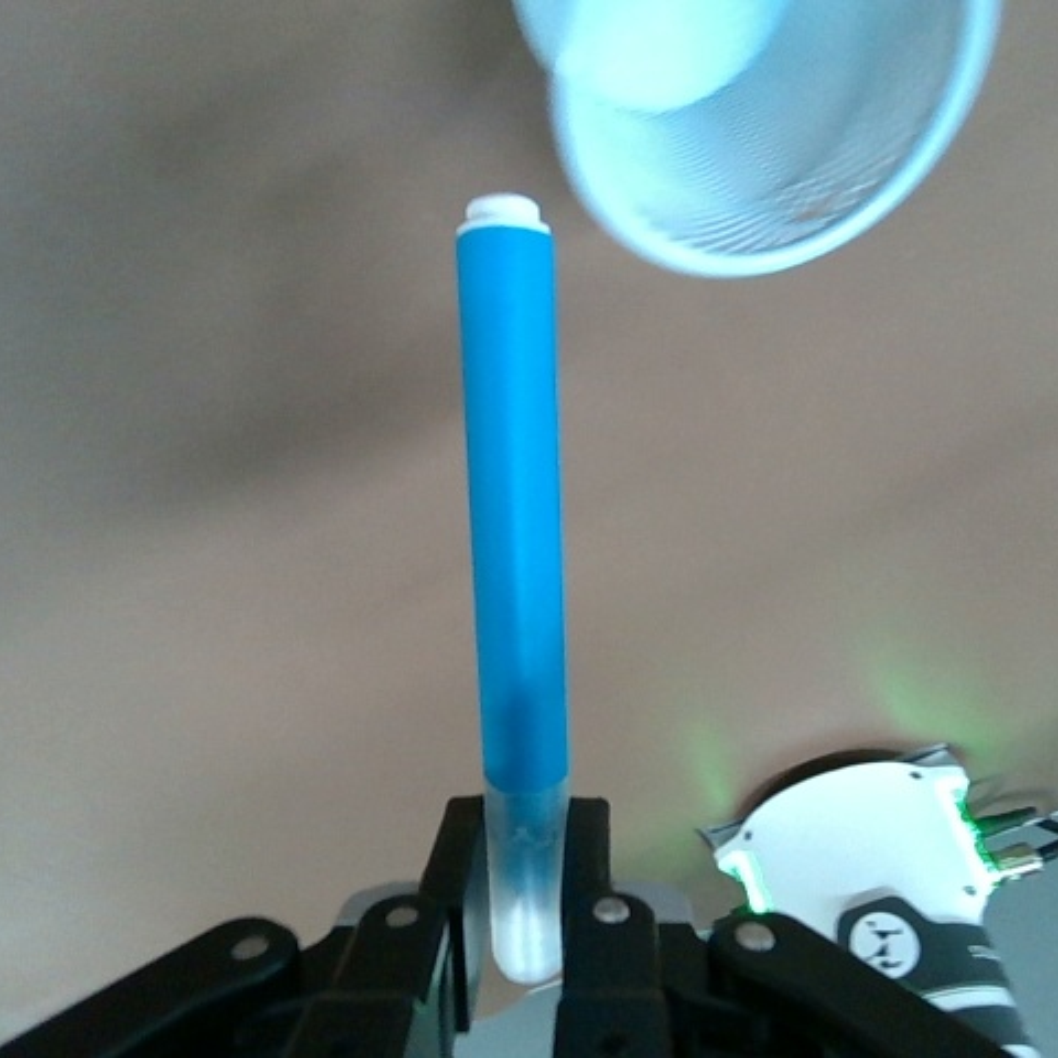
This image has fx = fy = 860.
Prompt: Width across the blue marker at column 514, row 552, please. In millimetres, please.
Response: 14

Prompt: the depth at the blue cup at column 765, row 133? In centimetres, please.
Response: 23.7

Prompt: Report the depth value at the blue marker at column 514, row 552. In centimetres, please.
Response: 13.2

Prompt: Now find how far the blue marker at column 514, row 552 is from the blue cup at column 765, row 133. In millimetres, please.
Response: 167

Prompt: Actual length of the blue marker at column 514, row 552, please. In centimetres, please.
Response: 13.0

